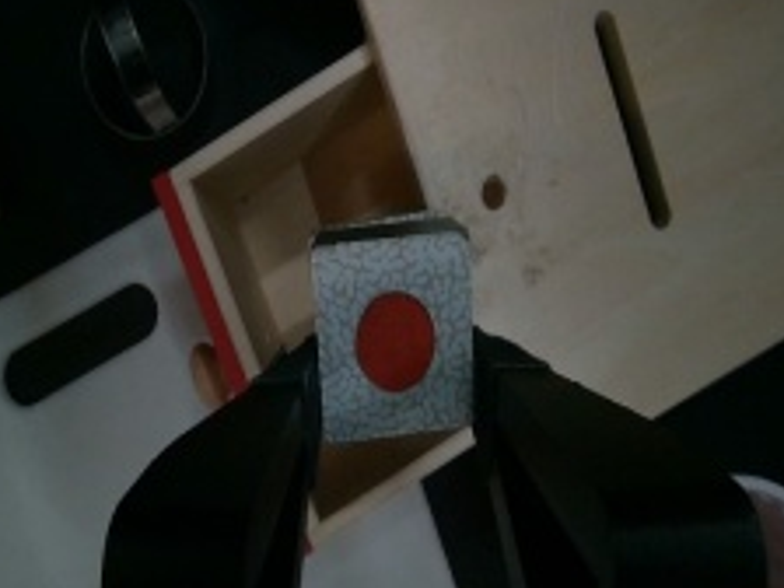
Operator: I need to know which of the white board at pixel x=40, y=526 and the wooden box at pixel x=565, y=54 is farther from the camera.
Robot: The white board is deeper.
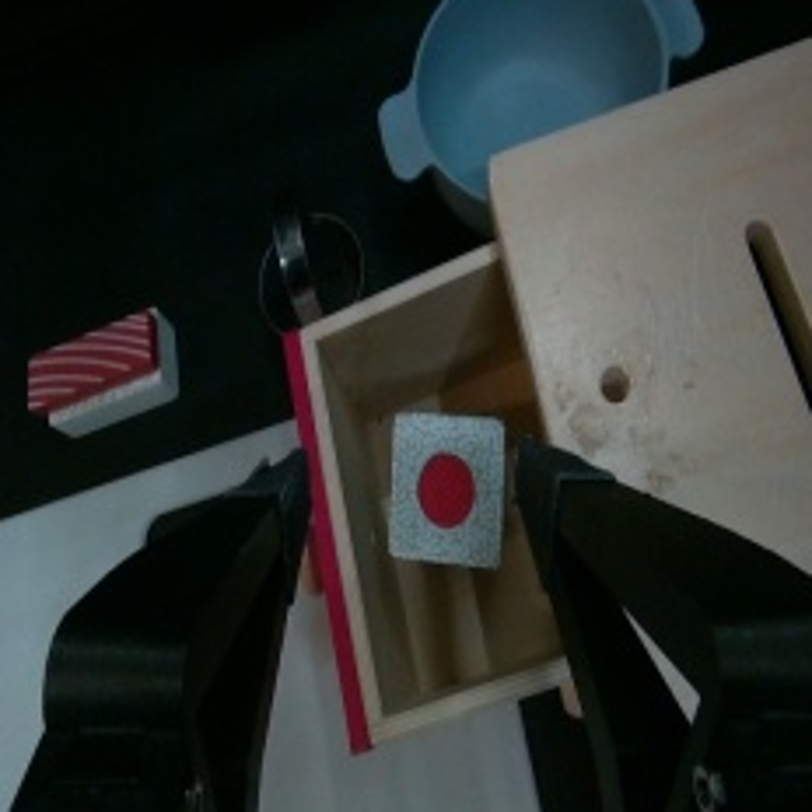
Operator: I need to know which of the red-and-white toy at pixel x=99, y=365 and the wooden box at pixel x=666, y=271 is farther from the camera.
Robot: The red-and-white toy is deeper.
